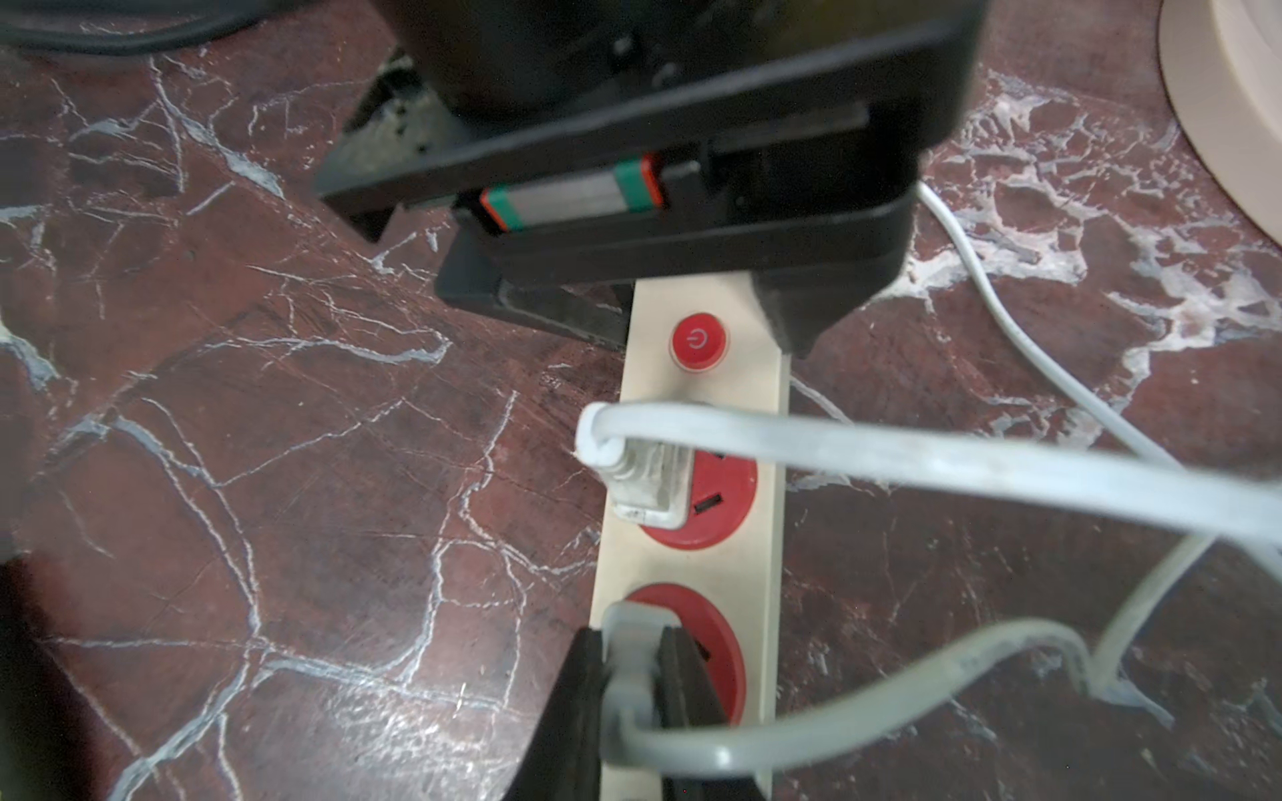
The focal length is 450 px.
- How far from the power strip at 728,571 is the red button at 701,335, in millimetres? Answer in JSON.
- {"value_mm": 59}
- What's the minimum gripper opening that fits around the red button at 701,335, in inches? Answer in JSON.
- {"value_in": 0.6}
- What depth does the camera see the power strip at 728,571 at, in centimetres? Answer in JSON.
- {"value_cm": 10.9}
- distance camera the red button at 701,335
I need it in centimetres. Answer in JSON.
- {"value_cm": 12.9}
